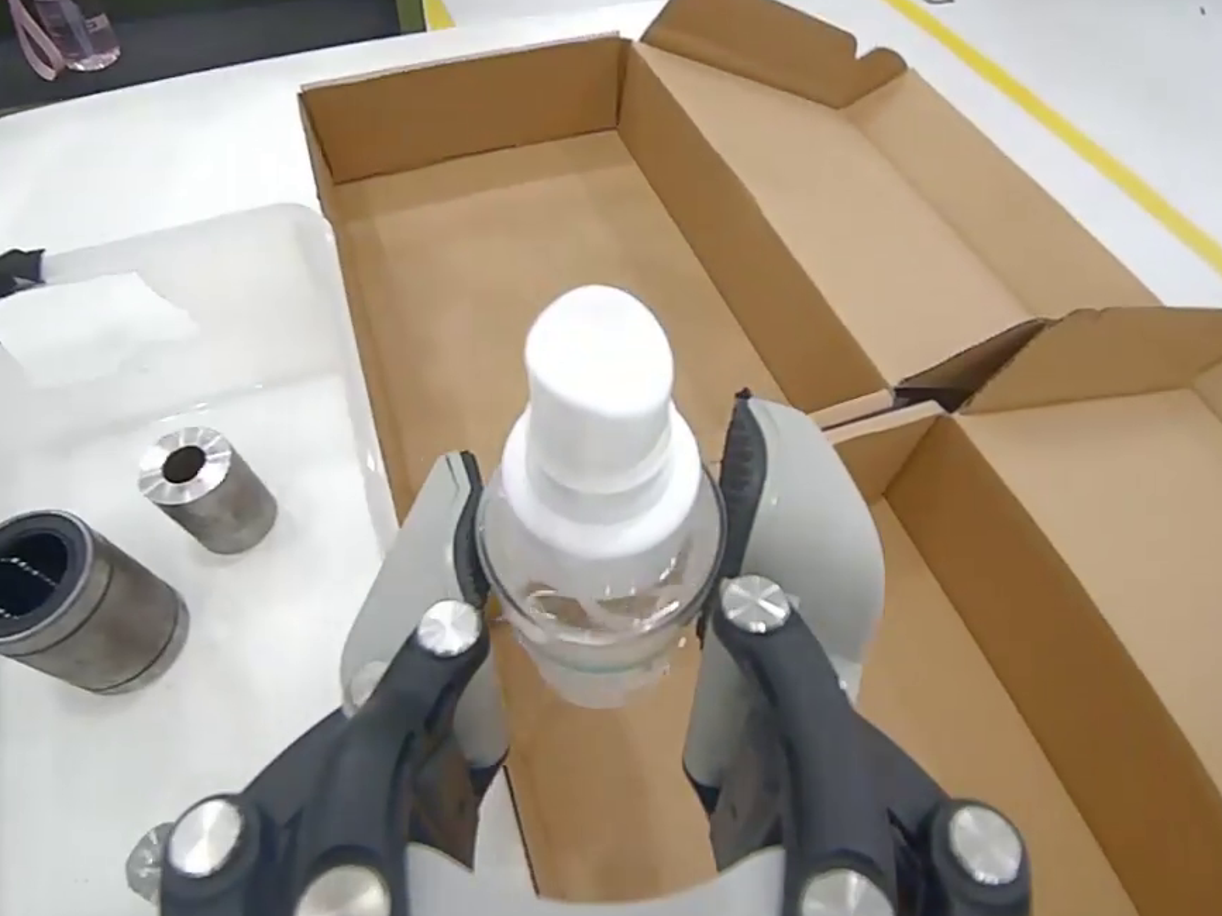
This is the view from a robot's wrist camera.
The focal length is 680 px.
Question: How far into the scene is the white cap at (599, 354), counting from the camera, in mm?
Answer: about 75 mm

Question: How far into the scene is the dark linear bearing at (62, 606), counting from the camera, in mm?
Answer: about 223 mm

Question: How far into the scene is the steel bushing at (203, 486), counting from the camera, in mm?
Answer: about 271 mm

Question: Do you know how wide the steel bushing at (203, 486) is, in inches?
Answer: about 1.5 in

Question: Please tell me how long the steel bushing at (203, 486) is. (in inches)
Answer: about 2.4 in

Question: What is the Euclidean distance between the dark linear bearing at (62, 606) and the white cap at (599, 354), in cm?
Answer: about 24.7 cm

